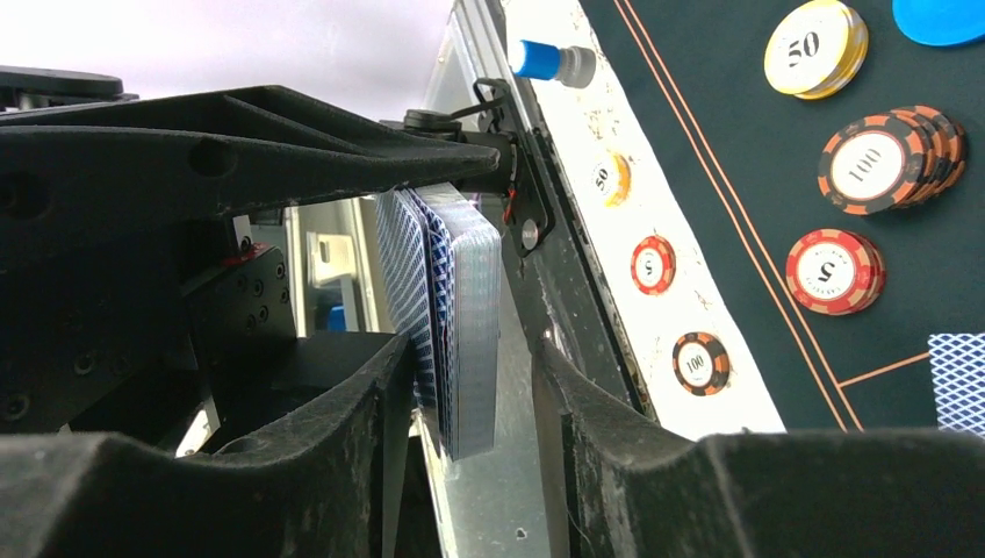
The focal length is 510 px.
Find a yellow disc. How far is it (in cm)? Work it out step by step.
Location: (610, 174)
Edges: (611, 152), (611, 206)
Size in pixels = 206 − 152 = 54 px
Real size ≈ 4.0 cm
Depth = focal length × real size ÷ size in pixels = 510 × 4.0 ÷ 54 = 37.8 cm
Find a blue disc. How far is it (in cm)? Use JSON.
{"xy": [939, 31], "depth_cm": 19.7}
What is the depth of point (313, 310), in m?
2.18
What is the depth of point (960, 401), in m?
0.20
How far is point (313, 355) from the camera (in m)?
0.18
